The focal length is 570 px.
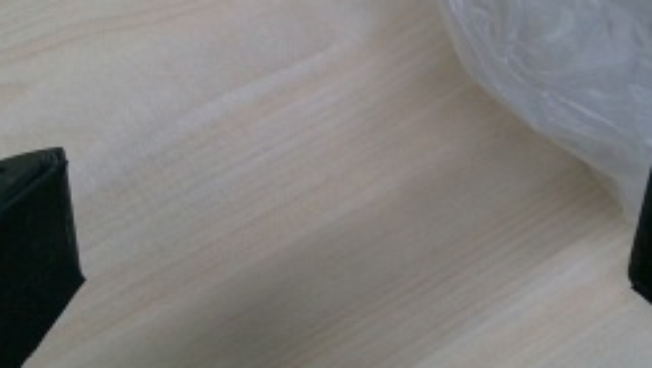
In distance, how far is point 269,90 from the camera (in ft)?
0.529

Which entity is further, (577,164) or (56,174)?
(577,164)

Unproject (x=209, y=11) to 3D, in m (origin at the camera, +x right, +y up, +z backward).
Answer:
(-0.034, 0.050, -0.165)

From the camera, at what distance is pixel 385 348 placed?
0.487 ft

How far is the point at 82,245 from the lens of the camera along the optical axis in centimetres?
14.5

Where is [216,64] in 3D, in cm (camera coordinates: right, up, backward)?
(-3.1, 3.4, -16.1)

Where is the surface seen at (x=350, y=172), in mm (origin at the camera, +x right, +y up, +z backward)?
(7, 3, -159)

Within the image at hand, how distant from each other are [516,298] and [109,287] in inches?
4.21

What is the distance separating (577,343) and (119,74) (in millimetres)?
145

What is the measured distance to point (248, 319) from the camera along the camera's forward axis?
14.6 cm

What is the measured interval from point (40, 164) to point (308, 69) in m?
0.094

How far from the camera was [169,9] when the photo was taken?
0.164 metres

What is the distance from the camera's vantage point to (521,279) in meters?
0.157

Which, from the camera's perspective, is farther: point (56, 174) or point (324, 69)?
point (324, 69)

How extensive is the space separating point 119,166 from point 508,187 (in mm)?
108

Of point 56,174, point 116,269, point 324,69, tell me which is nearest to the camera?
point 56,174

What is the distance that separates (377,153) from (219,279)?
5.5 centimetres

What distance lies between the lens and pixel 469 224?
0.159 meters

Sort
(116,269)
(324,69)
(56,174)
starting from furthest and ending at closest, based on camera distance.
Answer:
(324,69)
(116,269)
(56,174)

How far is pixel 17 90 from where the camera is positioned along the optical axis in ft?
0.501

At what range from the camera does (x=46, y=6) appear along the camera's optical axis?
0.159 meters
